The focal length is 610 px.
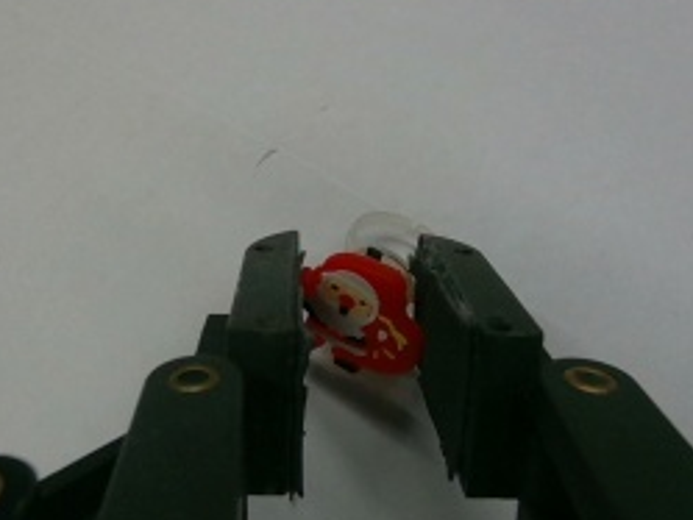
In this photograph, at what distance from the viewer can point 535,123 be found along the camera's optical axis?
0.142 meters

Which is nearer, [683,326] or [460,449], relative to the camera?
[460,449]

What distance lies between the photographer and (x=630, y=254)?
125 millimetres

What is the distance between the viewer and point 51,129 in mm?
144

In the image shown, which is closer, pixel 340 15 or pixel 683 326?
pixel 683 326

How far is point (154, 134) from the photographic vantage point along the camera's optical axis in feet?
0.467

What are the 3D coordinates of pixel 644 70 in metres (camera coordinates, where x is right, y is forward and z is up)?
(0.072, 0.149, 0.046)

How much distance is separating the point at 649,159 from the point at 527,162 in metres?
0.027

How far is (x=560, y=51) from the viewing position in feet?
0.502

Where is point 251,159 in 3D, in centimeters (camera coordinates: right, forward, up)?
(-2.2, 13.8, 2.3)

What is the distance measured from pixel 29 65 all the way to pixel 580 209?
0.143m

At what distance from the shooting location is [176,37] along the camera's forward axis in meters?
0.159

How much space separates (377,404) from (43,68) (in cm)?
12.4

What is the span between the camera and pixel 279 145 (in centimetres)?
14.0

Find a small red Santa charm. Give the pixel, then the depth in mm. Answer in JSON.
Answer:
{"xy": [360, 318], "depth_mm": 88}

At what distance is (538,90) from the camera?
147mm

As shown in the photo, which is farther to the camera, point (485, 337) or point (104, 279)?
point (104, 279)

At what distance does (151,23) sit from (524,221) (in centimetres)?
11.2
